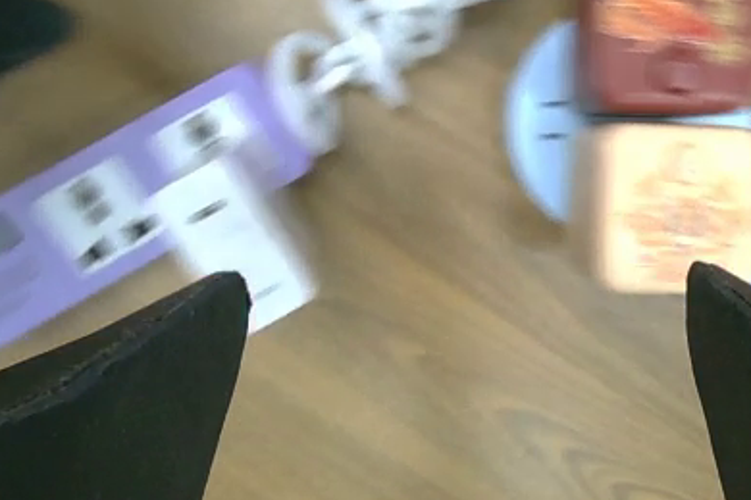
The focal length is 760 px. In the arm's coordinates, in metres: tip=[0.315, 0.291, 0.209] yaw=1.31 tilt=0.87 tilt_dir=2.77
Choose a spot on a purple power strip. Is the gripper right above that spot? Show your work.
Purple power strip: at (18, 260)
Spot straight below the gripper: (430, 228)
Gap right in the image ≈ -0.153 m
Gap up in the image ≈ -0.006 m
Image right, in the arm's axes = (cos(yaw), sin(yaw)) = (cos(1.31), sin(1.31)) = (0.258, 0.966)
Image up, in the arm's axes = (-sin(yaw), cos(yaw)) = (-0.966, 0.258)
Move = gap right × image right + gap up × image up = -0.153 × (0.258, 0.966) + (-0.006) × (-0.966, 0.258) = (-0.034, -0.149) m
Goal = tip + move = (0.315, 0.291) + (-0.034, -0.149) = (0.281, 0.142) m
Distance to move = √((-0.034)² + (-0.149)²) = 0.153 m
Lined up (within 0.02 m)? 0.153 ≥ 0.02, so no
